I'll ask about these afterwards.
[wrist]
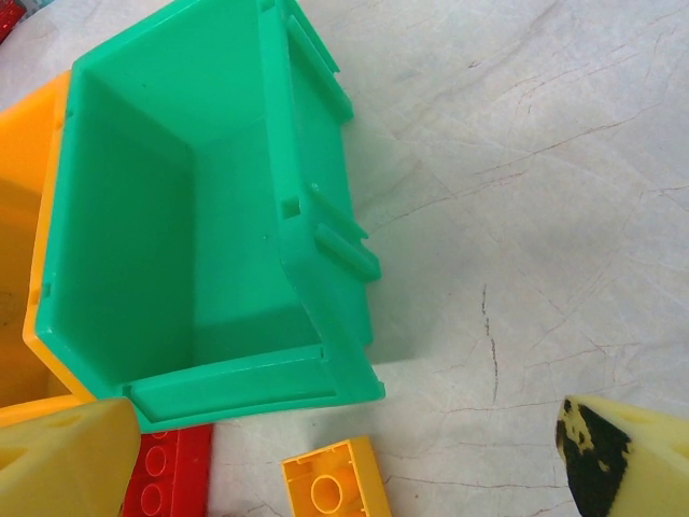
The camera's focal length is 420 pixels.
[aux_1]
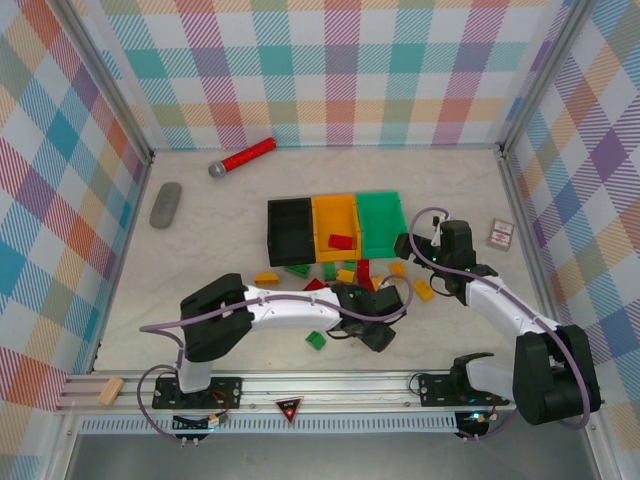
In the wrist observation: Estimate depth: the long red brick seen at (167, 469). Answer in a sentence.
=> Its depth is about 19.1 centimeters.
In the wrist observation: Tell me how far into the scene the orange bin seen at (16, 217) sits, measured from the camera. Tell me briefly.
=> About 28.0 centimeters from the camera.
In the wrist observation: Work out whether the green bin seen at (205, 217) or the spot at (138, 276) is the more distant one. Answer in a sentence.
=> The green bin seen at (205, 217) sits farther back.
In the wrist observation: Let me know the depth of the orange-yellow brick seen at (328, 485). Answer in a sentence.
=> Its depth is about 15.9 centimeters.
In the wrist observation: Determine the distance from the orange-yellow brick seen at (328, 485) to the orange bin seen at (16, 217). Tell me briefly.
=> Around 26.9 centimeters.
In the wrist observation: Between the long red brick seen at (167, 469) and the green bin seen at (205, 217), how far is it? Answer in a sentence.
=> The distance is about 13.4 centimeters.
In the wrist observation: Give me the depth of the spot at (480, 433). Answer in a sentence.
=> Its depth is about 16.0 centimeters.
